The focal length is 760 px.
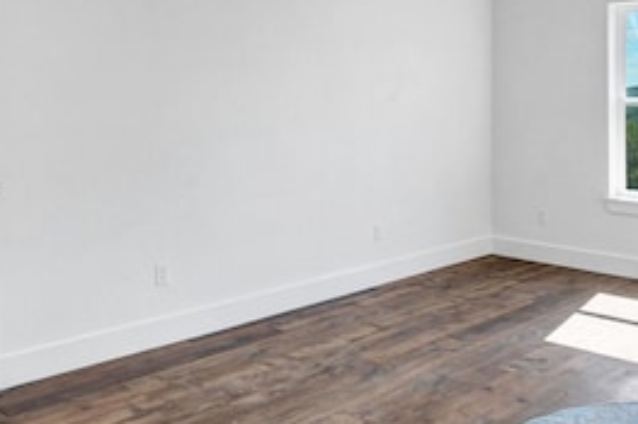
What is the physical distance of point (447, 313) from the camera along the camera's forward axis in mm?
5066

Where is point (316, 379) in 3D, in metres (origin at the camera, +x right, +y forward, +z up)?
(0.01, 4.05, -0.83)

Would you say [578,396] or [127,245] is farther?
[127,245]

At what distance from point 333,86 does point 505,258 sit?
2.37m

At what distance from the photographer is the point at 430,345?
14.7ft

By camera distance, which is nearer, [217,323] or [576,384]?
[576,384]

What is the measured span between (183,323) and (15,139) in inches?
57.3

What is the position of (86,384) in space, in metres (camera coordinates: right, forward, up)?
(-1.13, 4.06, -0.82)

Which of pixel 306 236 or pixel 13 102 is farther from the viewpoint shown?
pixel 306 236

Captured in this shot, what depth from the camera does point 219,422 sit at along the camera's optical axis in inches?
141

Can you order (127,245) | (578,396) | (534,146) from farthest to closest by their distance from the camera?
(534,146) → (127,245) → (578,396)

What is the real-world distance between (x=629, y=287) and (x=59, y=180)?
3.99m

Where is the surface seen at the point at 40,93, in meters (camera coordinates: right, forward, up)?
(-1.40, 3.94, 0.62)

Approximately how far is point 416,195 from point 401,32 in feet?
4.26

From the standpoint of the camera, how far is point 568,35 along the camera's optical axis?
5964 mm

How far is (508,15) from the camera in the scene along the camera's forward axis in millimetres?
6357

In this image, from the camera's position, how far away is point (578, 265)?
618 cm

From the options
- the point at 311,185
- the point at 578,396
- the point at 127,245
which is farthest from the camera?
the point at 311,185

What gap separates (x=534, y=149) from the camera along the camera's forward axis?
6.37 m

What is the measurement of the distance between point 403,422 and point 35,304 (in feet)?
6.40

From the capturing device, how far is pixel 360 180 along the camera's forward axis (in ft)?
18.5

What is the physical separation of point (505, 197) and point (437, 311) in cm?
192

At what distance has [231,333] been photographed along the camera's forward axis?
15.8ft
